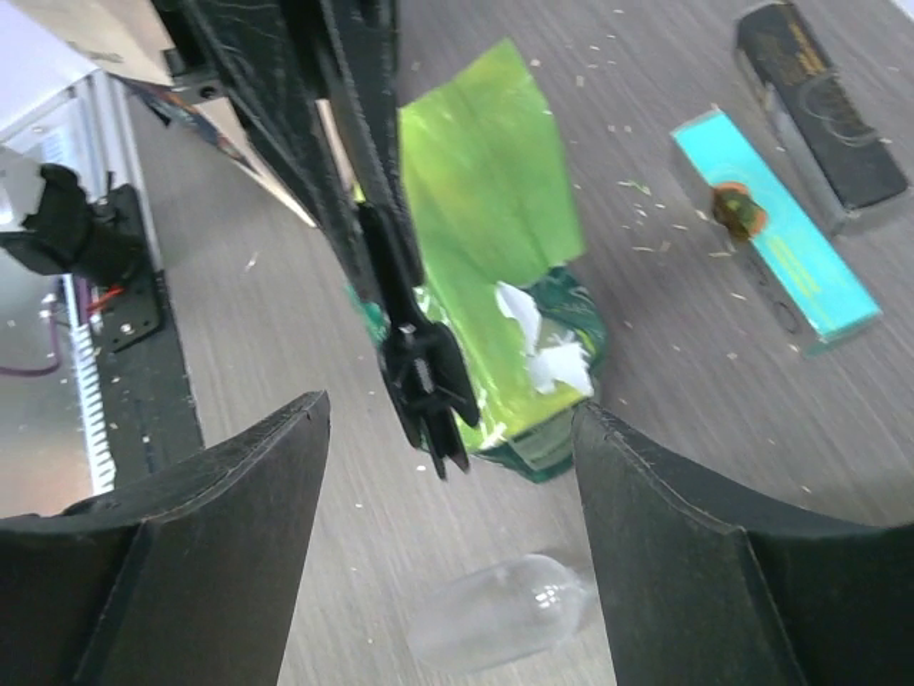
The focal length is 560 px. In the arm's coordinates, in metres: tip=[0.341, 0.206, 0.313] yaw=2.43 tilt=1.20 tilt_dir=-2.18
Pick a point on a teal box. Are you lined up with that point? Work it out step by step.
Teal box: pixel (817, 299)
Going straight down, the gripper lands at: (469, 424)
Error right in the picture ≈ 0.180 m
Error up in the picture ≈ 0.111 m
Picture right, in the arm's axes = (cos(yaw), sin(yaw)) = (cos(2.43), sin(2.43)) = (-0.757, 0.653)
Picture up, in the arm's axes = (-sin(yaw), cos(yaw)) = (-0.653, -0.757)
Move = error right × picture right + error up × picture up = 0.180 × (-0.757, 0.653) + 0.111 × (-0.653, -0.757) = (-0.209, 0.034) m
Goal = tip + move = (0.341, 0.206) + (-0.209, 0.034) = (0.132, 0.240) m
Distance to move = √((-0.209)² + 0.034²) = 0.212 m
Lined up (within 0.02 m)? 0.212 ≥ 0.02, so no
